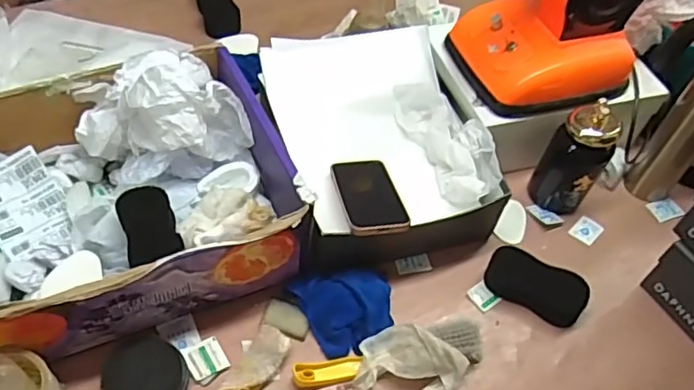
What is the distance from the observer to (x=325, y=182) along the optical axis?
2.622 feet

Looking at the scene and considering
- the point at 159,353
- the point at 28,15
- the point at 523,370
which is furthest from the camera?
the point at 28,15

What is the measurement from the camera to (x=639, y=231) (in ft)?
2.875

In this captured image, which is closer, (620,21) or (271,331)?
(271,331)

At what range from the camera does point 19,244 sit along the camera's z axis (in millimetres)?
718

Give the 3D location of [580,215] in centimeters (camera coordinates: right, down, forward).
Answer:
(33.3, 3.3, 88.8)

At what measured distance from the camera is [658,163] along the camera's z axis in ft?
2.926

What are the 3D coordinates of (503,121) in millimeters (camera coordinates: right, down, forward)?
(207, -94, 832)

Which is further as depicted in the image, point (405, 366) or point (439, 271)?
point (439, 271)

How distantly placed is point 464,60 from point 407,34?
91 mm

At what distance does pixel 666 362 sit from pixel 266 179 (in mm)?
548

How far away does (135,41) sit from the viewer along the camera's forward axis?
1015 mm

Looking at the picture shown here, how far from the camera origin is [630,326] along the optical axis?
774 millimetres

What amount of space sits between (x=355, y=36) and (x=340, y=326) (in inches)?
17.04

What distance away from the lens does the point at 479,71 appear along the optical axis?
864mm

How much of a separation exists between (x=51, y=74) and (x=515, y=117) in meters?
0.604

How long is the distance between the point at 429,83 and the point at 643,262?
378mm

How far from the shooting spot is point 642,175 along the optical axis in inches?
35.84

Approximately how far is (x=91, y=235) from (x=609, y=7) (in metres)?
0.695

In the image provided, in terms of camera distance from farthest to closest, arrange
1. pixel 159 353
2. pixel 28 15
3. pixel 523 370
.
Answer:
pixel 28 15 → pixel 523 370 → pixel 159 353

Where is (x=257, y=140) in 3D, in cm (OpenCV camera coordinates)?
(-11.4, -6.8, 77.0)

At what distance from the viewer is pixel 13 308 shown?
0.555m

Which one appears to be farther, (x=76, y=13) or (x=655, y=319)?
(x=76, y=13)
